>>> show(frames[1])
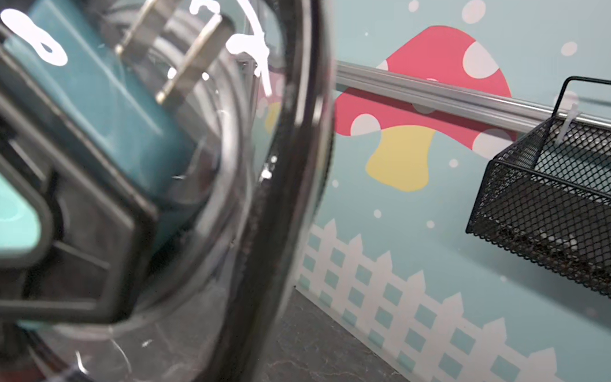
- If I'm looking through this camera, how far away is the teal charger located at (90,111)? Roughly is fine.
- 54mm.
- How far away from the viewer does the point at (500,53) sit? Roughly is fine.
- 579mm.
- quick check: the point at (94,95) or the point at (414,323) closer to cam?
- The point at (94,95).
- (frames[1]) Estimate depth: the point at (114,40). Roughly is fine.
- 59mm.
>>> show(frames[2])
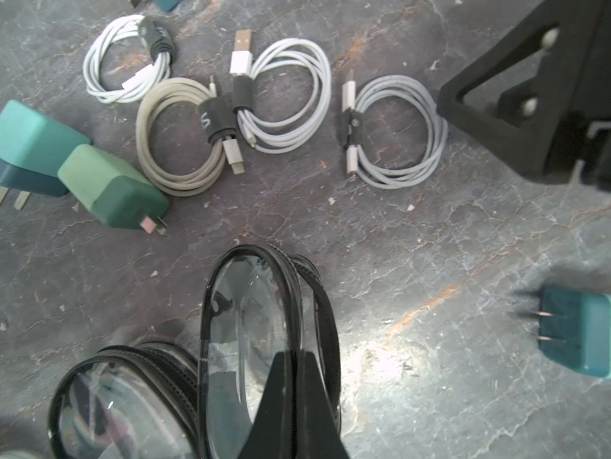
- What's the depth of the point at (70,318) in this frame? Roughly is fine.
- 175mm.
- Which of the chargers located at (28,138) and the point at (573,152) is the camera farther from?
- The chargers located at (28,138).
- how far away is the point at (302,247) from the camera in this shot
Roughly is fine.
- 178mm.
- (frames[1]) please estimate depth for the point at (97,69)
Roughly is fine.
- 56mm.
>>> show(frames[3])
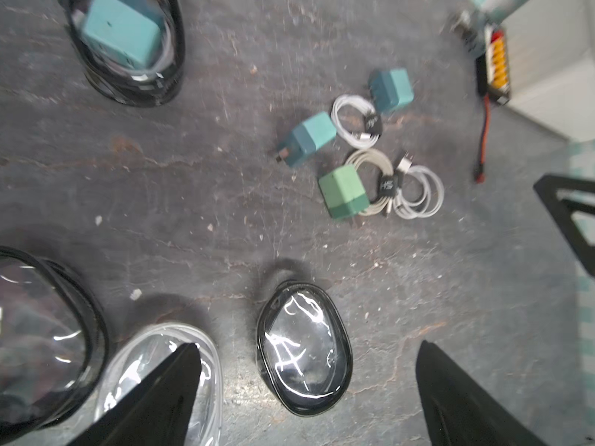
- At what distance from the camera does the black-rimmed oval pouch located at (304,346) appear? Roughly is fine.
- 249mm.
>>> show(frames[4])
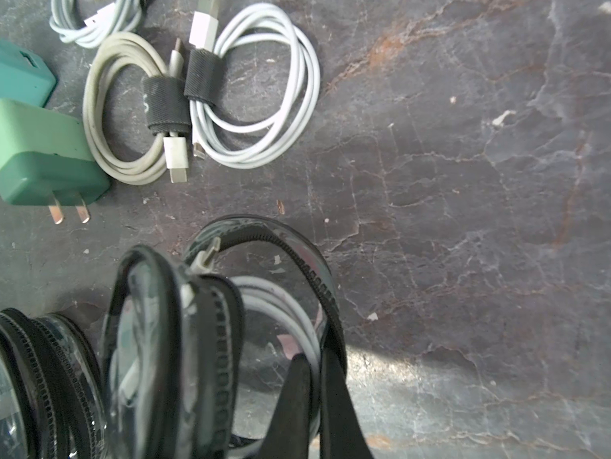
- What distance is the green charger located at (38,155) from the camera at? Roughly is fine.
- 133mm.
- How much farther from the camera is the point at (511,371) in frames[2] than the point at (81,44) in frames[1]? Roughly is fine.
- 117mm.
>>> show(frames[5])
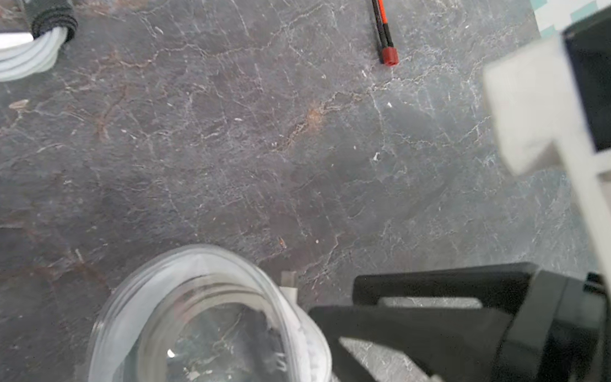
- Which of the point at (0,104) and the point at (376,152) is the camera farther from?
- The point at (376,152).
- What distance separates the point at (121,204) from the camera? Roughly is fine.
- 160mm.
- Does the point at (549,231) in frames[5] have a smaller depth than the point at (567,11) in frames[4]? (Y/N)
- N.
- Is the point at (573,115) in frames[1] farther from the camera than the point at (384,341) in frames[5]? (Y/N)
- Y.
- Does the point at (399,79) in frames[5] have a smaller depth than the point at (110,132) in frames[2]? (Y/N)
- N.
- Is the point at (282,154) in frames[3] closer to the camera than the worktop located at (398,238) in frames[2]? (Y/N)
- N.
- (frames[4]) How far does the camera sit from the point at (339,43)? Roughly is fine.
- 121mm.
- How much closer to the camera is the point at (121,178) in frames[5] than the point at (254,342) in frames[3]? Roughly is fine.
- 68mm.
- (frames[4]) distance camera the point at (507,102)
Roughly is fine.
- 104mm.
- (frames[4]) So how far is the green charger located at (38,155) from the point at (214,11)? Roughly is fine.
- 109mm.
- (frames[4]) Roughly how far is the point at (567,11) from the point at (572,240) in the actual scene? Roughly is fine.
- 80mm.
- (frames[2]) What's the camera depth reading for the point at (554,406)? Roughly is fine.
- 173mm.
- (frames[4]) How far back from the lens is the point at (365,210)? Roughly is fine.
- 124mm.
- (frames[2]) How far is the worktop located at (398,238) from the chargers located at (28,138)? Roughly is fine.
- 236mm.
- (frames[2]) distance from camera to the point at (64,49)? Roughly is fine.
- 184mm.
